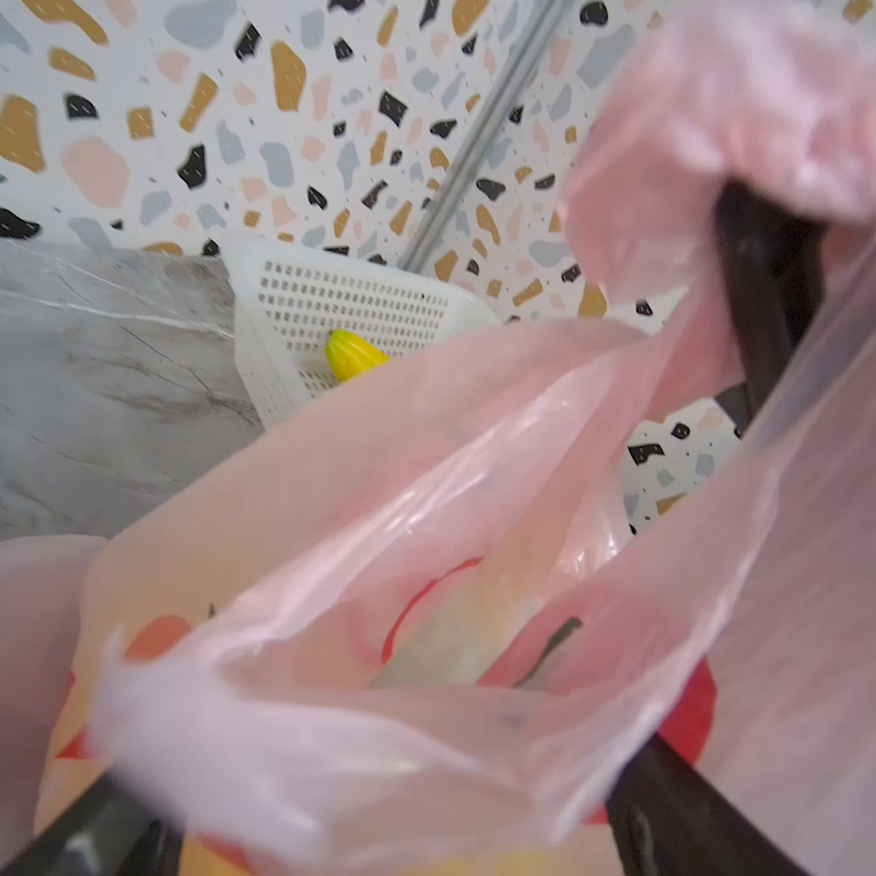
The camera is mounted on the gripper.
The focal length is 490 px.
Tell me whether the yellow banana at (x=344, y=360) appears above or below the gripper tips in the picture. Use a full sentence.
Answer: In the picture, the yellow banana at (x=344, y=360) is above the gripper tips.
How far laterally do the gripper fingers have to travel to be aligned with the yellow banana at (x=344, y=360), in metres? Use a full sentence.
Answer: Compared with the fingertips, the yellow banana at (x=344, y=360) sits off to the side by 0.052 metres to the left.
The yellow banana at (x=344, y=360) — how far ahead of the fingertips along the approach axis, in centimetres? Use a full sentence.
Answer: Looking down the gripper's axis, the fingertips are behind the yellow banana at (x=344, y=360) by 40.6 centimetres.
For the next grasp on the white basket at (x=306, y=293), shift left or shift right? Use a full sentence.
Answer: To grasp the white basket at (x=306, y=293), the jaws have to slide left.
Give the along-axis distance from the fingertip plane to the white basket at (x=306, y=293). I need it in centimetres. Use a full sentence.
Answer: The remaining forward travel before the fingers are even with the white basket at (x=306, y=293) is 42.3 centimetres.
